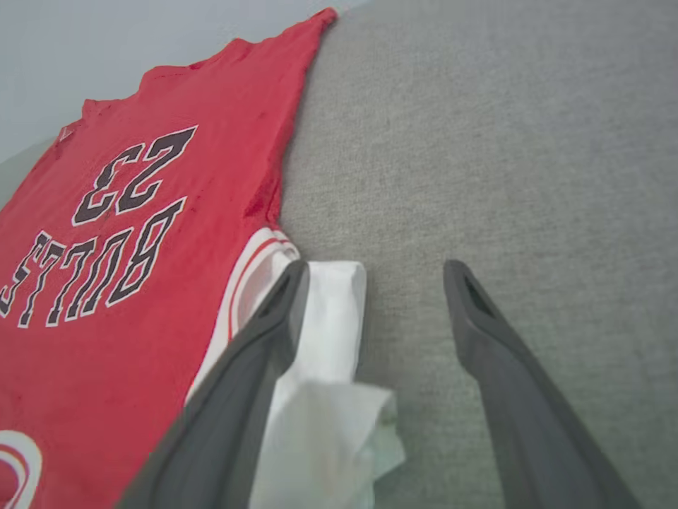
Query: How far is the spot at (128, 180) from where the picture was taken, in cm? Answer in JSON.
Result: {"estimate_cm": 27.8}
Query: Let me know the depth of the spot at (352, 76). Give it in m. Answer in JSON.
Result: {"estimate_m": 0.234}
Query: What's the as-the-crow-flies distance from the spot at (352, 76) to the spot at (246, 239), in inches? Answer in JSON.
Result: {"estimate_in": 5.5}
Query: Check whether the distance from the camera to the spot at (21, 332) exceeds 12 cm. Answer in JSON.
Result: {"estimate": true}
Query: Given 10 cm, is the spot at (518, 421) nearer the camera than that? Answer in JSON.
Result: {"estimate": true}
